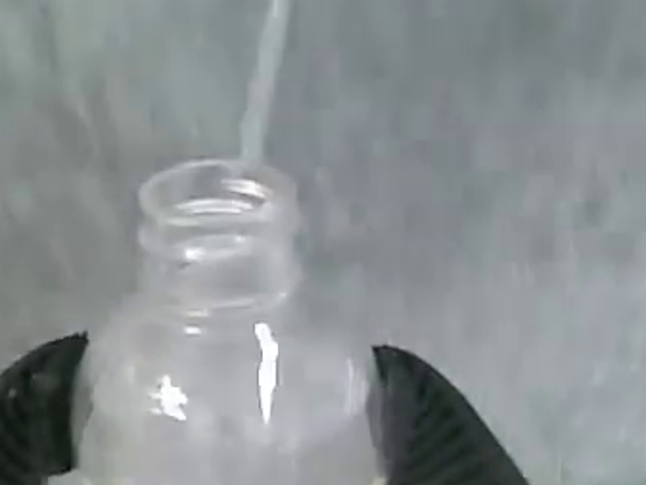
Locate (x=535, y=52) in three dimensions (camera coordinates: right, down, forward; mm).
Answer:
(63, -57, 262)

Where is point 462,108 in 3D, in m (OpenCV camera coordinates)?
(0.042, -0.040, 0.262)

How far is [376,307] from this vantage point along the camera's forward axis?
0.276 meters

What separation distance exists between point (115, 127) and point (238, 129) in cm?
3.5

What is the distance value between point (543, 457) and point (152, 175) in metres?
0.170

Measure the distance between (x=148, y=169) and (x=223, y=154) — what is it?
2.2cm

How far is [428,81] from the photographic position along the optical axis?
256 mm

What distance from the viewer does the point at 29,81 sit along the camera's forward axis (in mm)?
228

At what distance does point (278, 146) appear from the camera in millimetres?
251

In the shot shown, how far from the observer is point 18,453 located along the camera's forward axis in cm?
10.3

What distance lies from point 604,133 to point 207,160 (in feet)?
0.408

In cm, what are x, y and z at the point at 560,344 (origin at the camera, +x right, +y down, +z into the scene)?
(7.9, 3.4, 29.7)

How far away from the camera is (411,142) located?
0.857 feet

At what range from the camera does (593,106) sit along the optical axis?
0.892ft

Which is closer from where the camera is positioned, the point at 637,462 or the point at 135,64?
the point at 135,64

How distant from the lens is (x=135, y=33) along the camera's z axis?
0.231 m

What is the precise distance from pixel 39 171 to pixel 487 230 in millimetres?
138

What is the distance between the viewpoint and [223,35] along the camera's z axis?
23.7cm
